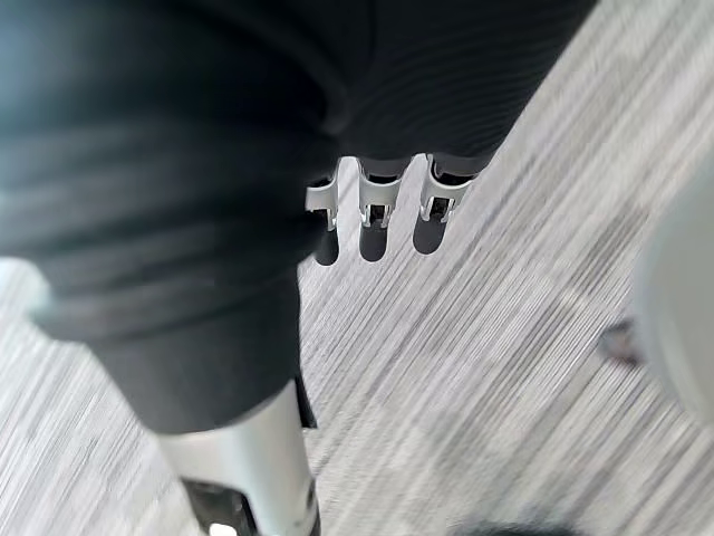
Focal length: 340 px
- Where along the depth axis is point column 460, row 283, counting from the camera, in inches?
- around 22.2 inches
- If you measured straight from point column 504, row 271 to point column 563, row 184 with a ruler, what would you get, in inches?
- around 6.2 inches
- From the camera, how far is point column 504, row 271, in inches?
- around 21.2 inches
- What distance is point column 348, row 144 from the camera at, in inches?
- around 3.1 inches
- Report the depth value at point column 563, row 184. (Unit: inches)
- around 20.5 inches
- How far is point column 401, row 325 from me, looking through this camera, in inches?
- around 23.3 inches
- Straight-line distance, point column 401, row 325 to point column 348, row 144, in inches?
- around 21.0 inches
